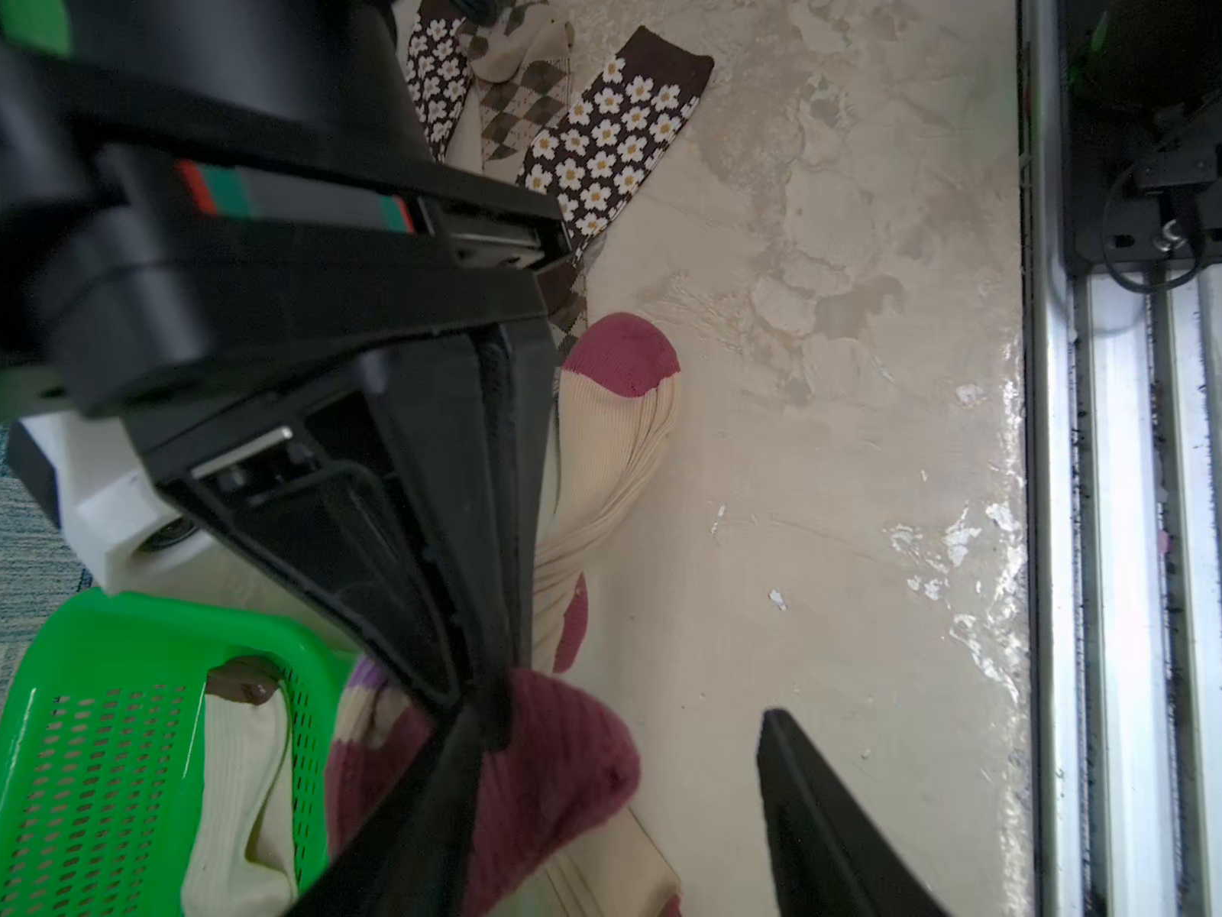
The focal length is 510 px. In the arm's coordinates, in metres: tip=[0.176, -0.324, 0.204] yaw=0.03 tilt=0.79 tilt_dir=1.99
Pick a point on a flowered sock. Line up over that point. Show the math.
Flowered sock: at (588, 160)
Spot straight below the gripper: (634, 735)
Gap right in the picture: about -0.099 m
Gap up in the picture: about 0.293 m
Picture right, in the arm's axes = (cos(yaw), sin(yaw)) = (cos(0.03), sin(0.03)) = (1.000, 0.030)
Picture up, in the arm's axes = (-sin(yaw), cos(yaw)) = (-0.030, 1.000)
Move = gap right * picture right + gap up * picture up = -0.099 * (1.000, 0.030) + 0.293 * (-0.030, 1.000) = (-0.108, 0.290) m
New position = tip + move = (0.176, -0.324) + (-0.108, 0.290) = (0.068, -0.034) m
Length of the move = sqrt((-0.108)^2 + 0.290^2) = 0.309 m
Lined up already (within 0.02 m)? 0.309 >= 0.02, so no
